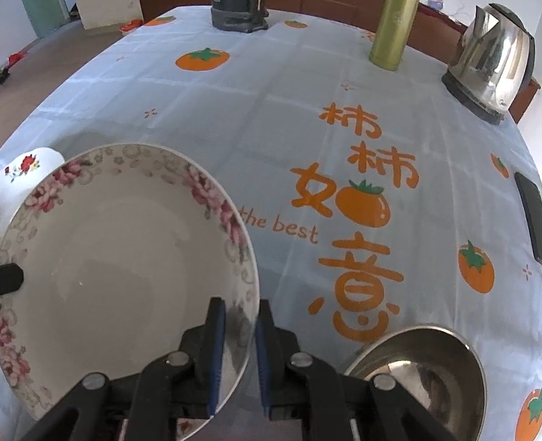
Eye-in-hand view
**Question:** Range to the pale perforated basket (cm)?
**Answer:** This image doesn't seem to have a pale perforated basket in it.

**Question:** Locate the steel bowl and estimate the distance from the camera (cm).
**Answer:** (422, 384), 14.1 centimetres

